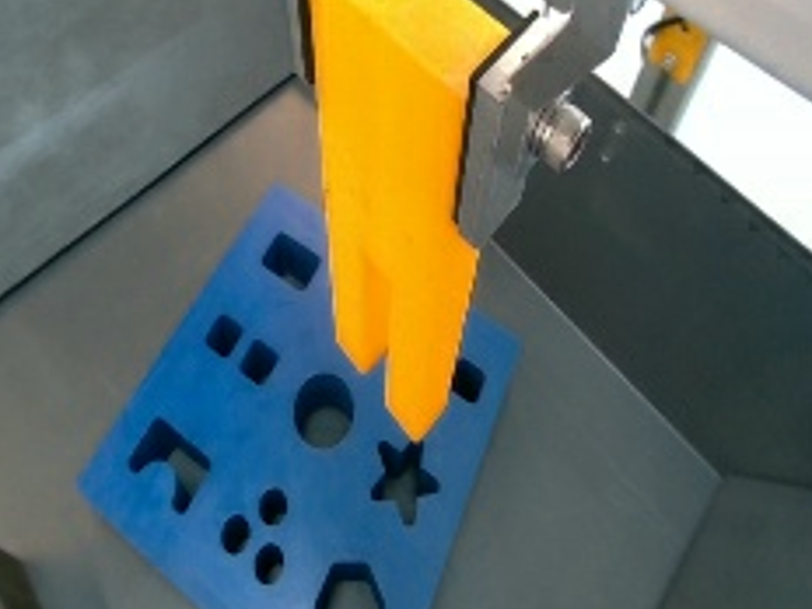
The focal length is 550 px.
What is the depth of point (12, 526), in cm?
39.3
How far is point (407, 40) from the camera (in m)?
0.123
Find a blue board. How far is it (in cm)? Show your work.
Location: (218, 379)
Endpoints: (161, 357), (449, 543)
Apparent span = √((449 − 161)² + (543 − 357)²) = 343 px
Real span ≈ 22.6 cm
Depth = focal length × real span / apparent span = 550 × 22.6 / 343 = 36.2 cm
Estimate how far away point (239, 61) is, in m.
0.567
